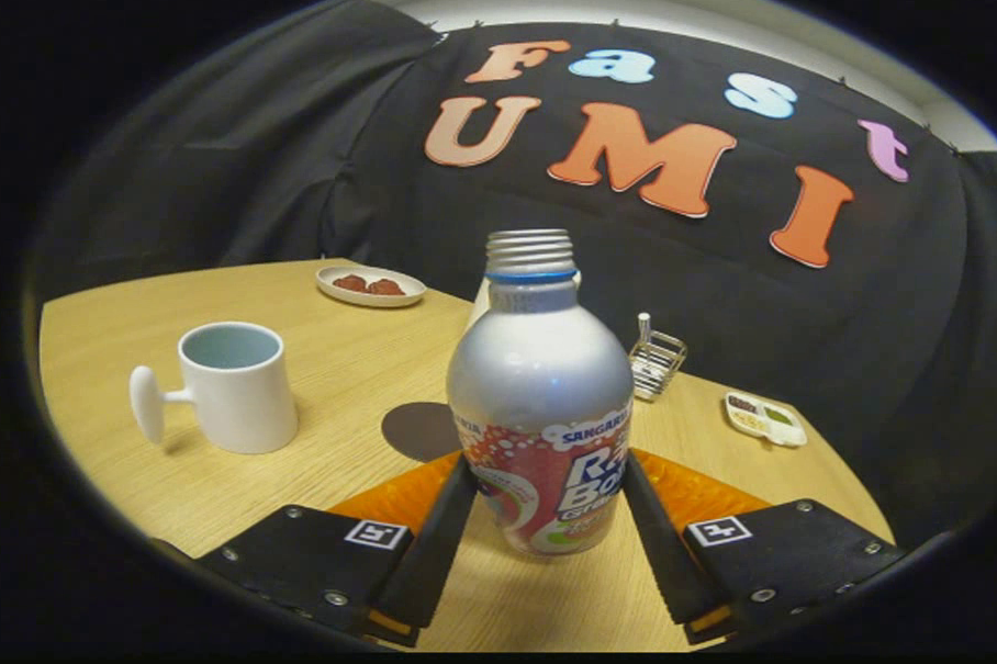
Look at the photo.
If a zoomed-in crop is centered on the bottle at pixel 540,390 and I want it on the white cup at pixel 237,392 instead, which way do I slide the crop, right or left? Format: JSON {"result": "left"}
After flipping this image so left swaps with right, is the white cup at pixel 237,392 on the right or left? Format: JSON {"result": "right"}
